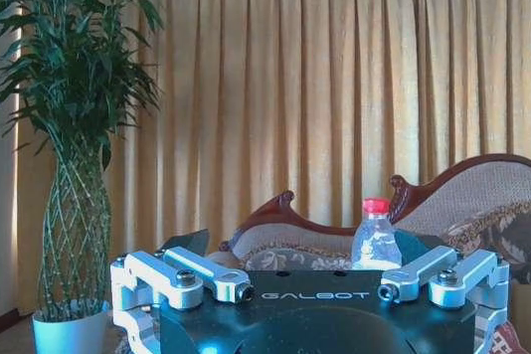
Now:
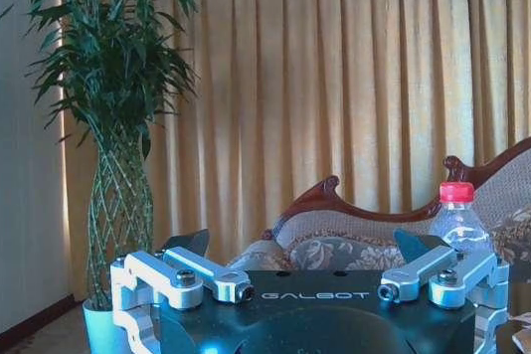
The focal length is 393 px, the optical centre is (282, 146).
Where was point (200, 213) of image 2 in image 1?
[156, 224]
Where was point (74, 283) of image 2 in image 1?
[19, 296]
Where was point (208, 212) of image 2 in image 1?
[164, 223]
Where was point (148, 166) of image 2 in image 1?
[107, 177]
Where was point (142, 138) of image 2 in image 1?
[103, 149]
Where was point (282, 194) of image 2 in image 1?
[239, 207]
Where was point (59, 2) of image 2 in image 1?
[20, 11]
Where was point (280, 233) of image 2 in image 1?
[237, 244]
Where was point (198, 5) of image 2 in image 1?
[164, 22]
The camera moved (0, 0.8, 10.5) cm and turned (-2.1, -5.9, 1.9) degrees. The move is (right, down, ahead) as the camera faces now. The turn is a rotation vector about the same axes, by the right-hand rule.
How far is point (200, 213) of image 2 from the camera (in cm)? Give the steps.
Match in image 1: (156, 224)
Lens distortion: small
With the camera's turn undone = (156, 224) rotated by (2.1, 5.9, -1.9) degrees = (202, 211)
Parallax in x = 202 - 200 = 2 px, too small to triangulate
Estimated depth ≈ 253.6 cm
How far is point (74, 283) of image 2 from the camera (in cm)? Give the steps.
Match in image 1: (19, 296)
Lens distortion: small
With the camera's turn undone = (19, 296) rotated by (2.1, 5.9, -1.9) degrees = (81, 279)
Parallax in x = 81 - 74 = 7 px, too small to triangulate
Estimated depth ≈ 263.6 cm
